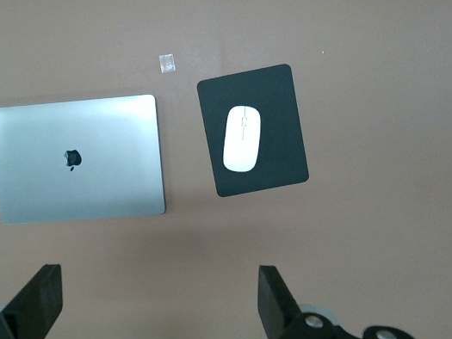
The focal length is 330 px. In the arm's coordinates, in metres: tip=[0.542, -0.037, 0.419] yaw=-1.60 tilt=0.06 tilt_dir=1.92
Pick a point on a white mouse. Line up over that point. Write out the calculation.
White mouse: pixel (243, 138)
Going straight down, the gripper lands at: (190, 155)
Gap right in the picture ≈ 0.091 m
Gap up in the picture ≈ 0.029 m
Picture right, in the arm's axes = (cos(yaw), sin(yaw)) = (cos(-1.60), sin(-1.60)) = (-0.029, -1.000)
Picture up, in the arm's axes = (-sin(yaw), cos(yaw)) = (1.000, -0.029)
Move = gap right * picture right + gap up * picture up = 0.091 * (-0.029, -1.000) + 0.029 * (1.000, -0.029) = (0.026, -0.092) m
Goal = tip + move = (0.542, -0.037) + (0.026, -0.092) = (0.568, -0.129) m
Distance to move = sqrt(0.026^2 + (-0.092)^2) = 0.096 m
Lined up before the move (within 0.02 m)? 0.096 >= 0.02, so no
